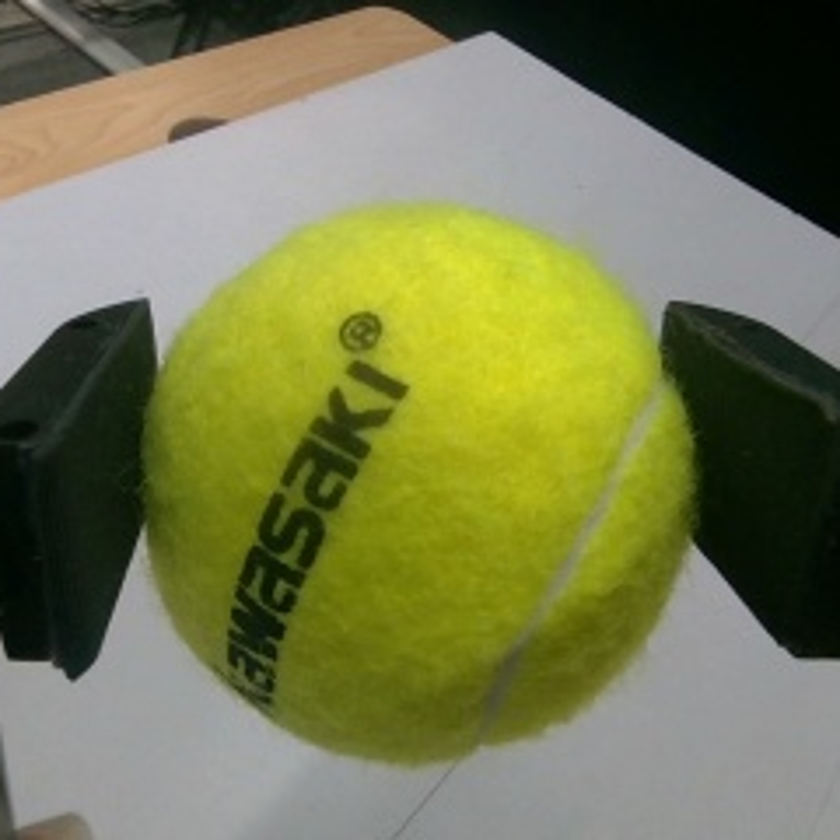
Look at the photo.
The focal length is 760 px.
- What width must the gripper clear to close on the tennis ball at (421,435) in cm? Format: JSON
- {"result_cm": 5.3}
